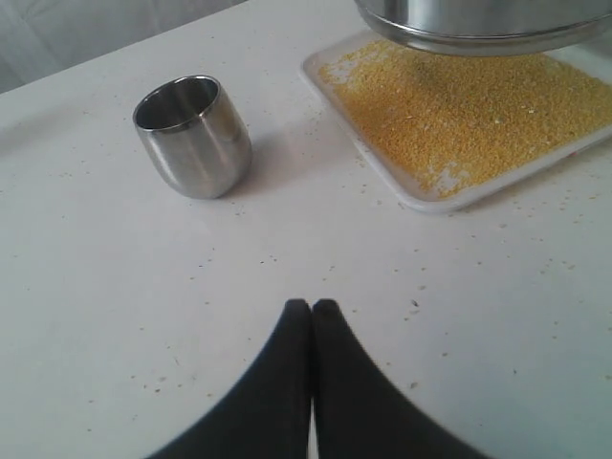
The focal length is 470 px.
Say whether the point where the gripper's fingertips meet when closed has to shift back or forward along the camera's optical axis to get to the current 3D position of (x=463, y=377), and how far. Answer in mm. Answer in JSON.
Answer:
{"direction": "forward", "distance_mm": 111}

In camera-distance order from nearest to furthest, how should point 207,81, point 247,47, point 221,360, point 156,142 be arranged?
point 221,360 → point 156,142 → point 207,81 → point 247,47

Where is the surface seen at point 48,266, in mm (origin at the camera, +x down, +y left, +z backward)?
(45, 199, -368)

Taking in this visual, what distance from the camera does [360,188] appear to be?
0.338 metres

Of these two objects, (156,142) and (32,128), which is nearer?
(156,142)

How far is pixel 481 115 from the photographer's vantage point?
14.09 inches

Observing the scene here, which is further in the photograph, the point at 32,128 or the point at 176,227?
the point at 32,128

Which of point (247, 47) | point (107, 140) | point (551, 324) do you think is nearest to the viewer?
point (551, 324)

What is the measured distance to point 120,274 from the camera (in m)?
0.341

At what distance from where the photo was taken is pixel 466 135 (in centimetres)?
34.7

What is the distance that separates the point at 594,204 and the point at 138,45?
1.919 ft

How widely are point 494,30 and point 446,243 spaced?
0.408ft

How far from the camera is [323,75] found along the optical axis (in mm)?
454

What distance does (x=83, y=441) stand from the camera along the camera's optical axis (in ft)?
0.844

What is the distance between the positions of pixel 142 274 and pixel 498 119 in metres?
0.282

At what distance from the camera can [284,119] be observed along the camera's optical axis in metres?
0.425

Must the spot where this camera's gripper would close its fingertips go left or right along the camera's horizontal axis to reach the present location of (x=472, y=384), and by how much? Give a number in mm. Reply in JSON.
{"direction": "right", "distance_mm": 78}

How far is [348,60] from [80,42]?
19.19 inches

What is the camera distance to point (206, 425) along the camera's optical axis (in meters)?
0.067

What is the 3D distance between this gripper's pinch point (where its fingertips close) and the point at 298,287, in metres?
0.172

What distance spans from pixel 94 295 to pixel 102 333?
0.120 feet

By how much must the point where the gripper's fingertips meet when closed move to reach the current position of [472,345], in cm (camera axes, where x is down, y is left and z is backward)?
(3.8, -8.3, -12.0)

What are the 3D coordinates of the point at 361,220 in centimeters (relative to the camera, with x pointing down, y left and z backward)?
(0.8, -3.8, -31.6)

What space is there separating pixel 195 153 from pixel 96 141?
0.215 metres

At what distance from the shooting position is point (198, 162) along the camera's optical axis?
0.334 meters

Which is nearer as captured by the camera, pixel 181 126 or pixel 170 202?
pixel 181 126

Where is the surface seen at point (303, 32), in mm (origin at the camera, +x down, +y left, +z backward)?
(-198, 2, -533)
